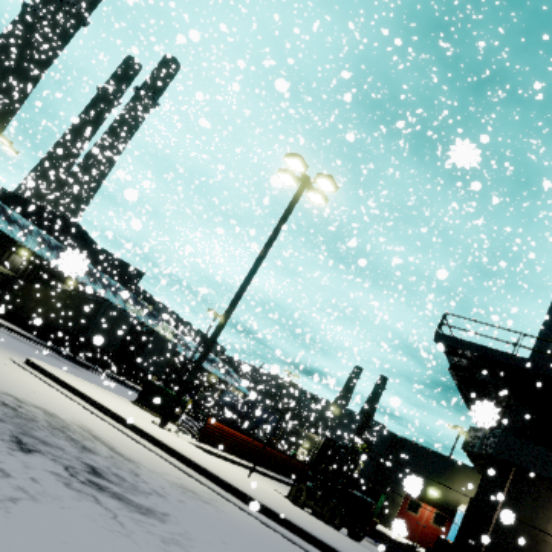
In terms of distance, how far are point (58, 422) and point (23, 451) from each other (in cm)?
328

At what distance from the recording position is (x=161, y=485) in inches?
314

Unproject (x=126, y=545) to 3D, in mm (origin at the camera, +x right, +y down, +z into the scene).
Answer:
(-1359, 2494, 4436)

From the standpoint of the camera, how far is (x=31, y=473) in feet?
17.5

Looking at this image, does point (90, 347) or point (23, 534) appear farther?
point (90, 347)

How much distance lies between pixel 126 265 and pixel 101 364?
10.7 m

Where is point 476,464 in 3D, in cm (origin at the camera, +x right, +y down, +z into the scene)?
(910, 859, 2048)

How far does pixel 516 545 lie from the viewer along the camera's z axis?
15.9m

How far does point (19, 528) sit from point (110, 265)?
50.1 meters

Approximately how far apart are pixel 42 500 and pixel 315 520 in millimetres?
8245

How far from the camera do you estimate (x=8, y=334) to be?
29060 mm

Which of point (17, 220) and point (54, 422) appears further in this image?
point (17, 220)

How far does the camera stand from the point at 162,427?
15.1 m

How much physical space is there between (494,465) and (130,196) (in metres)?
17.0

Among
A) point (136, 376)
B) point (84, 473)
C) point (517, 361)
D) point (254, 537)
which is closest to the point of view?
point (84, 473)

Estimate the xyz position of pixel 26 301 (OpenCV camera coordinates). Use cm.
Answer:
(-1815, 228, 3872)

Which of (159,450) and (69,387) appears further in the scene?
(69,387)

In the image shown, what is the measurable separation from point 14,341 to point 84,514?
2307 cm

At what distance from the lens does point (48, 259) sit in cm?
4110

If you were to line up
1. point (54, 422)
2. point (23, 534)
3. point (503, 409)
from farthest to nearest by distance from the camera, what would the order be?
1. point (503, 409)
2. point (54, 422)
3. point (23, 534)

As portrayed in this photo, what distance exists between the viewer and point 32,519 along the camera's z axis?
4.11 meters

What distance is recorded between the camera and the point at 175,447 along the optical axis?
11.5m

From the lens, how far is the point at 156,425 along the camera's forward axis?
1515 cm
